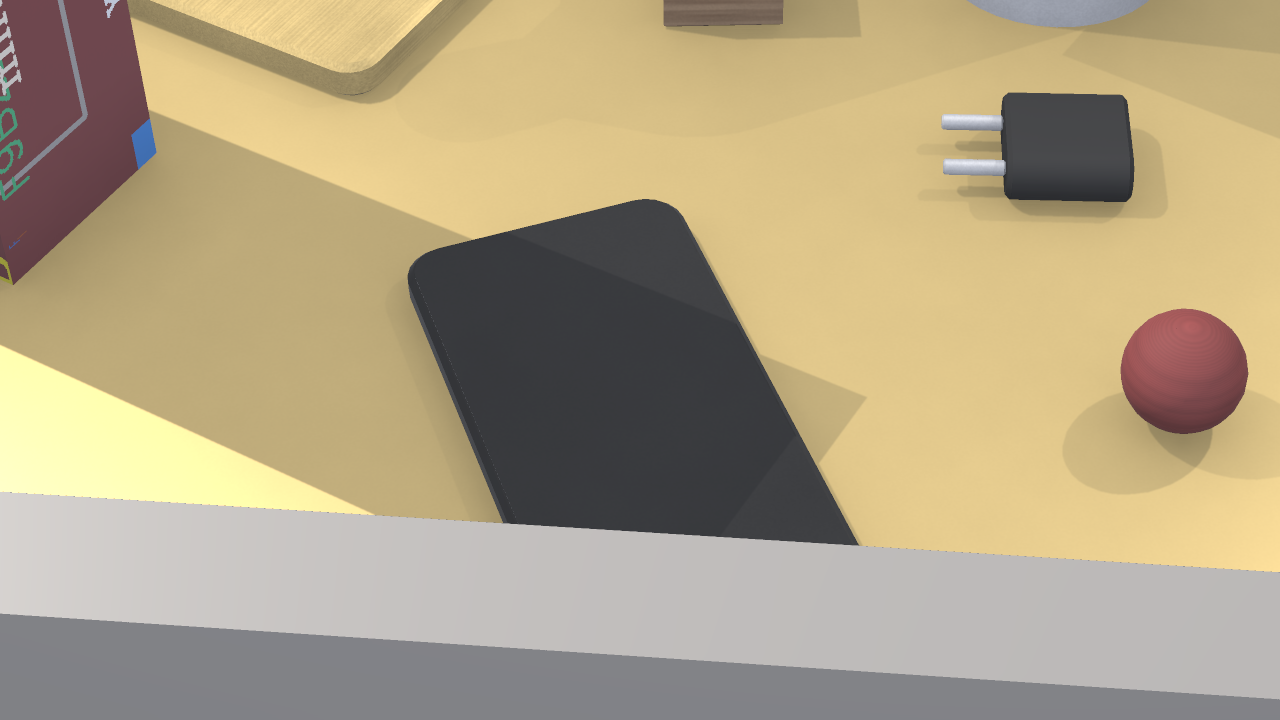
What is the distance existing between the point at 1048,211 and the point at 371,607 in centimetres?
43.0

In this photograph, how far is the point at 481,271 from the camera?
2.312 ft

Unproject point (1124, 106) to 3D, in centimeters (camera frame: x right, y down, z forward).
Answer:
(13.4, -7.0, 73.7)

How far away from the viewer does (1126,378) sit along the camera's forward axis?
0.660 meters

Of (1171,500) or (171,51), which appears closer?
(1171,500)

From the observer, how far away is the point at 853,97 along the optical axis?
2.510 ft

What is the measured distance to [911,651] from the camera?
0.325 meters

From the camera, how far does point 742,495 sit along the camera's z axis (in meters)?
0.647

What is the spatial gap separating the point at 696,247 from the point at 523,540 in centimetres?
37.7

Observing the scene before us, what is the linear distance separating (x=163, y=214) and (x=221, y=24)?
0.072 meters

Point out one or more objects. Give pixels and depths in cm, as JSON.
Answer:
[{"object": "plug", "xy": [1055, 147], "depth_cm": 72.5}, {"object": "phone", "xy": [616, 383], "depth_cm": 67.5}]

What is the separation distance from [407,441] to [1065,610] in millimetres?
362

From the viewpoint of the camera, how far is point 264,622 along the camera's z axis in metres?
0.330

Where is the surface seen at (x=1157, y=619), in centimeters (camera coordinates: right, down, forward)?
(6.4, 3.2, 32.8)

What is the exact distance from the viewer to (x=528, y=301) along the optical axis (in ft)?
2.285

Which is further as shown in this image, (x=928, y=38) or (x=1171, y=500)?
(x=928, y=38)

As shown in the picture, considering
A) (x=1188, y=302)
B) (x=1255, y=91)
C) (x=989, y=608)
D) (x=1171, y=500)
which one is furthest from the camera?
(x=1255, y=91)

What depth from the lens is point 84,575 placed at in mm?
336
